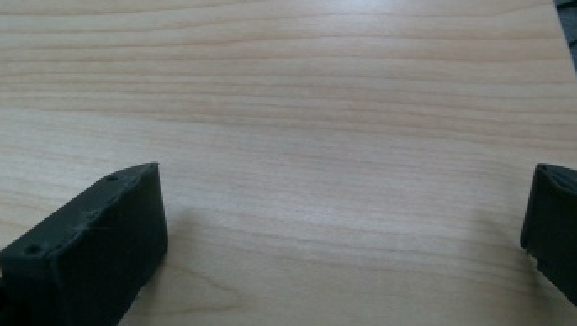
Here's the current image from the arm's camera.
distance camera to the point at (369, 184)	10.6 centimetres
closest between the point at (345, 130) and the point at (5, 10)	the point at (345, 130)
camera proximity the point at (216, 177) vs the point at (549, 269)	the point at (549, 269)
viewer distance to the point at (424, 301)	9.1 centimetres
